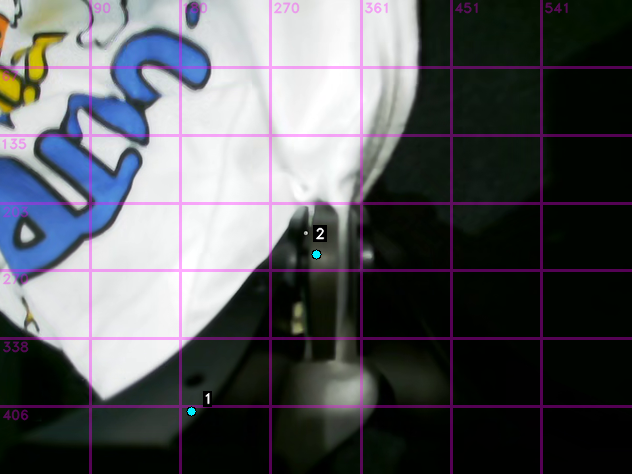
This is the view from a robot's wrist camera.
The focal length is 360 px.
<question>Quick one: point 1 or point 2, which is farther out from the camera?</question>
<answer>point 2</answer>
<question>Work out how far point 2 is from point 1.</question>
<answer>51 millimeters</answer>
